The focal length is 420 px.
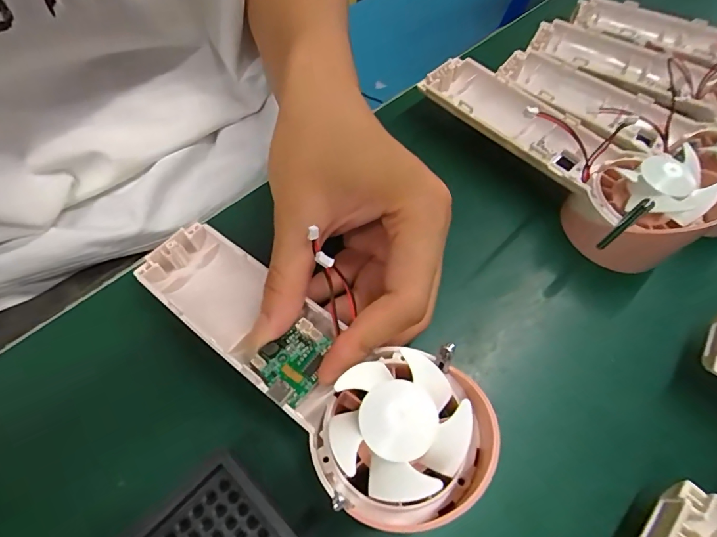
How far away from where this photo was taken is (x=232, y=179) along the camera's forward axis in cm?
35.2

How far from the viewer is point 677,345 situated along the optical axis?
22.6 centimetres

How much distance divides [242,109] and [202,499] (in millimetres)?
318

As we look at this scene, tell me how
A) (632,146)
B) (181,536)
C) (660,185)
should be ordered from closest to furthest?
1. (181,536)
2. (660,185)
3. (632,146)

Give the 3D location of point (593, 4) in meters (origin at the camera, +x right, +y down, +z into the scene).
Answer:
(0.168, -0.189, 0.299)

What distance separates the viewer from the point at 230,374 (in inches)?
7.38

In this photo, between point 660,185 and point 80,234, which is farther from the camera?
point 80,234

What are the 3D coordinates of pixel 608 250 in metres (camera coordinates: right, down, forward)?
(0.134, -0.010, 0.226)

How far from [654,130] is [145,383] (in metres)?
0.314

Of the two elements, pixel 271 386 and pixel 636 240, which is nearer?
pixel 271 386

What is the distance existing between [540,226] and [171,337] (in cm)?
21.5

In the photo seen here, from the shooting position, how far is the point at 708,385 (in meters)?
0.214

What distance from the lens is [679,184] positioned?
208 millimetres

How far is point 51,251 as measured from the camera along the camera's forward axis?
0.297 meters

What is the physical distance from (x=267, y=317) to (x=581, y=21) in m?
0.313

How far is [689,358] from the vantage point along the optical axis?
219 millimetres

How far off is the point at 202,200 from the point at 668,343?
32.8cm

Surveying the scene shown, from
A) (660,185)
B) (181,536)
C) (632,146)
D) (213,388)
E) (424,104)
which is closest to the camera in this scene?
(181,536)

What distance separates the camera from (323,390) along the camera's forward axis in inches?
6.81

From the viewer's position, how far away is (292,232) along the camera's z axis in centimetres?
17.4

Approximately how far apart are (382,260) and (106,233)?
22.6 cm

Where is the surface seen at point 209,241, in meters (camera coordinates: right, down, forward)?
(-0.078, -0.014, 0.215)

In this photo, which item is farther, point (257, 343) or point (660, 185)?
point (660, 185)
